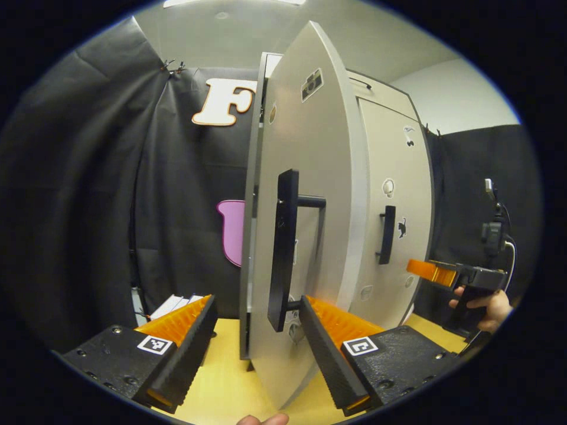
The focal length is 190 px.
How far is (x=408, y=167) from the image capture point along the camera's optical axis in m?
0.408

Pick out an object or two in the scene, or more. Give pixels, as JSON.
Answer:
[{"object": "yellow wooden table", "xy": [226, 378]}]

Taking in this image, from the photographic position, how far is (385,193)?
0.388 m

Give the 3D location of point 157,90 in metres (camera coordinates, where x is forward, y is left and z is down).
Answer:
(0.480, 0.486, -0.575)

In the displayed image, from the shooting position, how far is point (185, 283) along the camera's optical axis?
1.917ft

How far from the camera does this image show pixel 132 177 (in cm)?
47.2

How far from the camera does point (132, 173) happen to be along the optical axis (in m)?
0.469

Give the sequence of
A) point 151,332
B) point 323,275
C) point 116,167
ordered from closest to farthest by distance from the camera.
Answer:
point 151,332 → point 323,275 → point 116,167

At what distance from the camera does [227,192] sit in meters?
0.621

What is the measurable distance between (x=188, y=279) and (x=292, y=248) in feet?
2.046

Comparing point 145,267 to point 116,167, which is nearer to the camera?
point 116,167

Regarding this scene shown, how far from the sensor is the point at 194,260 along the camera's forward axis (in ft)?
1.947

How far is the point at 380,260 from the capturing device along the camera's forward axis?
351mm

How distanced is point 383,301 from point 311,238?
1.329 feet

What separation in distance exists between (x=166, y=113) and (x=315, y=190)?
746 mm

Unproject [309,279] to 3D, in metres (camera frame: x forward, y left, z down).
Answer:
(0.158, -0.025, 0.067)

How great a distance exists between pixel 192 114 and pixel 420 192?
826mm

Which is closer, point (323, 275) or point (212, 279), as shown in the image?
point (323, 275)
